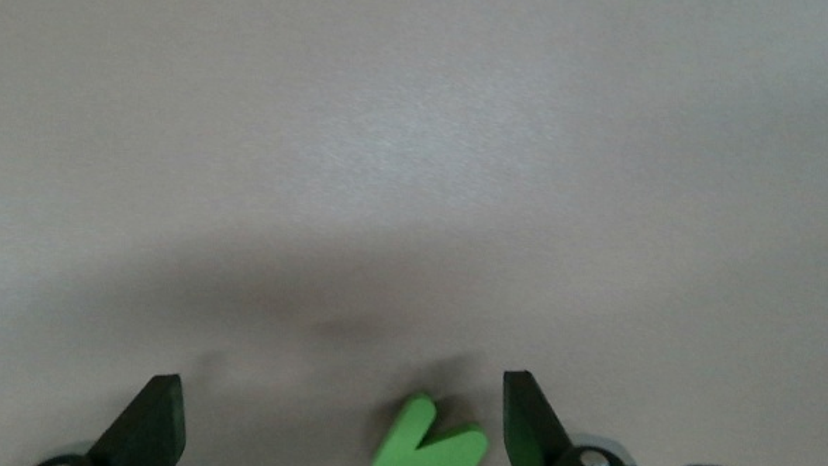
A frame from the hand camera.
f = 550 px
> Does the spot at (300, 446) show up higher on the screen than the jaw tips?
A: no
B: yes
A
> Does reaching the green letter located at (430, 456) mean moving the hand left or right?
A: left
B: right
B
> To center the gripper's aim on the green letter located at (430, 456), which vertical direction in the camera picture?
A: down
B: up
A
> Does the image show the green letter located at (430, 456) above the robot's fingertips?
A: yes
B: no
B
